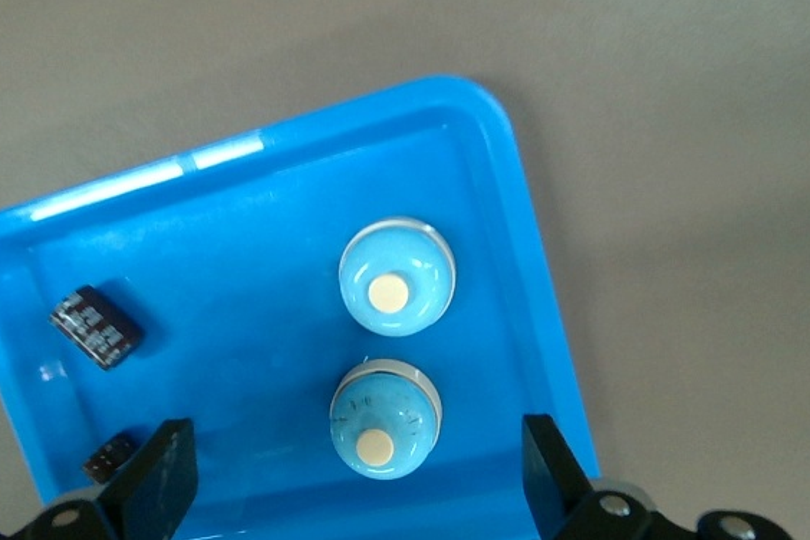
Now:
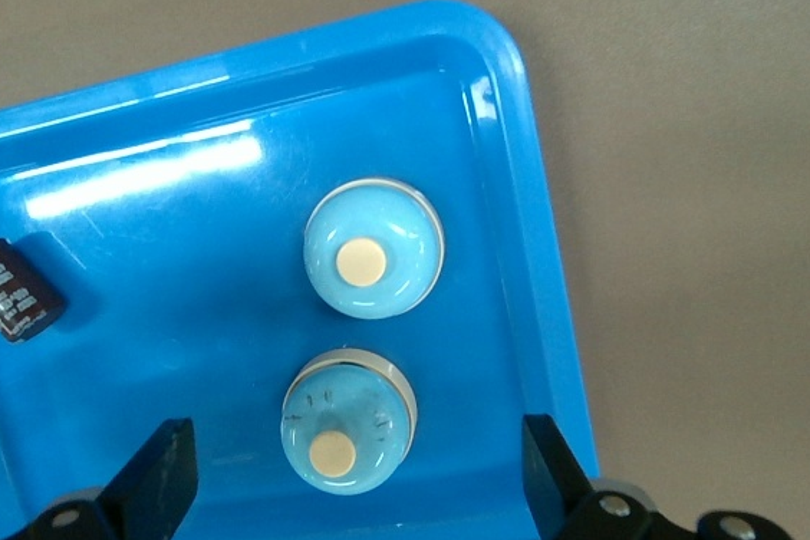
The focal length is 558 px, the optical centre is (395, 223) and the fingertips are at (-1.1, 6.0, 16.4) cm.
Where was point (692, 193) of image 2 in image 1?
[661, 214]
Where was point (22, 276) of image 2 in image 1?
[108, 315]
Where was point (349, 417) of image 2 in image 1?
[386, 416]
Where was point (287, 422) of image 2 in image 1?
[336, 423]
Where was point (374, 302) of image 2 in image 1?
[401, 323]
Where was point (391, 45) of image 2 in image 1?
[400, 115]
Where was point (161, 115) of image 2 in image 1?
[210, 179]
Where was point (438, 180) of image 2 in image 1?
[446, 215]
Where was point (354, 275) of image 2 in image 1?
[383, 303]
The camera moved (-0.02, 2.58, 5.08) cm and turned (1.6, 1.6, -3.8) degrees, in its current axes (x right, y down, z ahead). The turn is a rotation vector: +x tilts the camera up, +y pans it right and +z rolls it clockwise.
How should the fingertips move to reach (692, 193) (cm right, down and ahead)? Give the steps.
Same point in image 1: (661, 214)
Lens distortion: small
Corrected for the turn = (661, 214) rotated by (-1.6, -1.6, 3.8) degrees = (642, 247)
Parallax in y = 247 - 193 = 54 px
Pixels from centre = 247 - 223 = 24 px
Depth = (focal length × move down - pixels from centre × move ahead) / parallax = (558 × 2.58 - 24 × 5.08) / 54 = (1439.64 - 121.92) / 54 = 1317.72 / 54 = 24.4 cm
Right of the camera = (x - centre x) × depth / focal length = (692 - 395) × 24.4 / 558 = 13.0 cm
Down from the camera = (y - centre y) × depth / focal length = (193 - 223) × 24.4 / 558 = -1.3 cm
From the fingertips = (right, down, depth) - fingertips = (13.0, -1.3, 24.4) - (-1.1, 6.0, 16.4) = (14.1, -7.3, 8.0) cm
Is that point where the fingertips would close? no
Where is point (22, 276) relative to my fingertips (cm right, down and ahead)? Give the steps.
Same point in image 1: (108, 315)
Lens distortion: small
Corrected for the turn = (108, 315) rotated by (-1.6, -1.6, 3.8) degrees = (80, 312)
Parallax in x = 80 - 22 = 58 px
Pixels from centre = 80 - 395 = -315 px
Depth = (focal length × move right - pixels from centre × move ahead) / parallax = (558 × (-0.02) - (-315) × 5.08) / 58 = (-11.16 - (-1600.2)) / 58 = 1589.04 / 58 = 27.4 cm
Right of the camera ≈ -18.6 cm
Down from the camera ≈ 2.6 cm
From the fingertips = (right, down, depth) - fingertips = (-18.6, 2.6, 27.4) - (-1.1, 6.0, 16.4) = (-17.5, -3.4, 11.0) cm
Is that point where the fingertips would close? no
